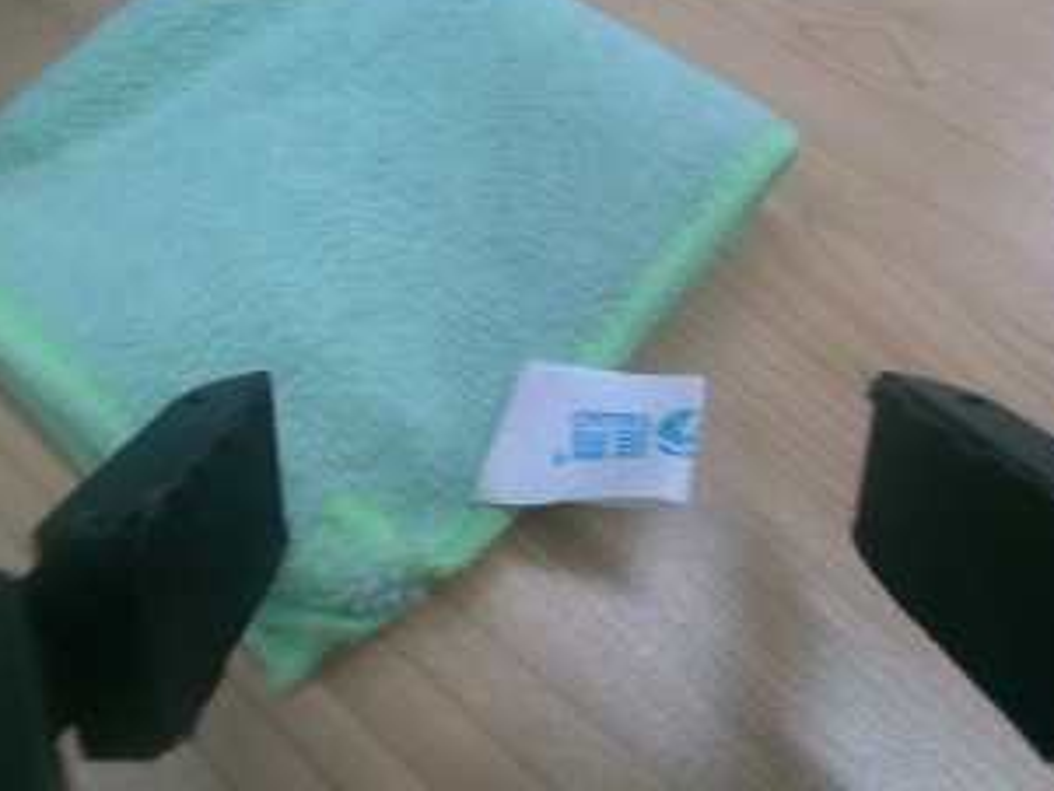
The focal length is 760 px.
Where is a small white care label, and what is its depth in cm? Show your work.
Location: (600, 428)
Endpoints: (500, 432), (695, 447)
Apparent span = sqrt((695 - 500)^2 + (447 - 432)^2) = 196 px
True span ≈ 2.8 cm
Distance = focal length * true span / apparent span = 760 * 2.8 / 196 = 10.9 cm
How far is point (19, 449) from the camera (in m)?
0.13
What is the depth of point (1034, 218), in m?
0.15
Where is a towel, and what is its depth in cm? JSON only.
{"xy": [362, 176], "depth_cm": 13.3}
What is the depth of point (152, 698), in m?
0.07
